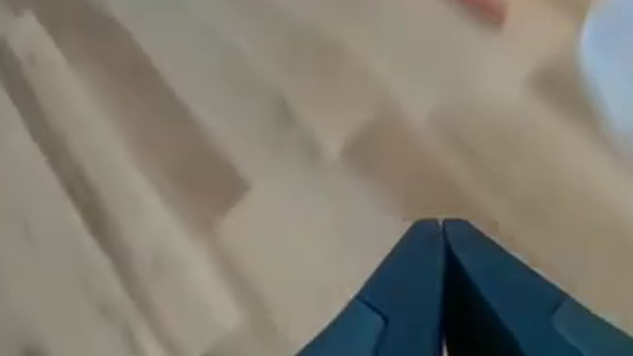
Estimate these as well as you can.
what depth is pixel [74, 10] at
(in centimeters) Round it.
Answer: about 43 centimeters
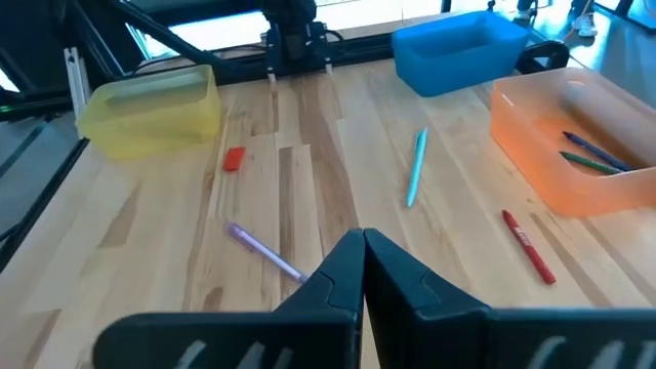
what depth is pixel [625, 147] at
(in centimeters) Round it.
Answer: about 38 centimeters
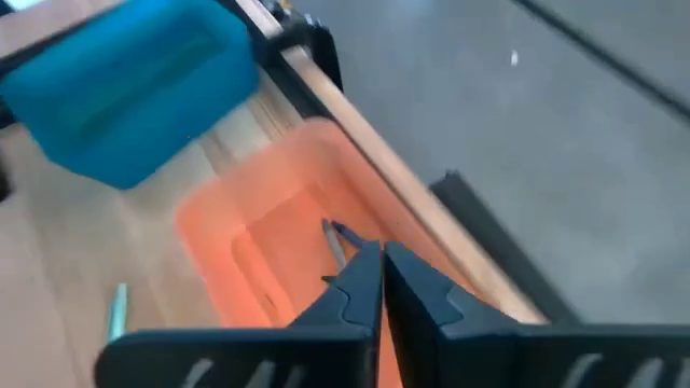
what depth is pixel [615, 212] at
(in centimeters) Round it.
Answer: about 116 centimeters
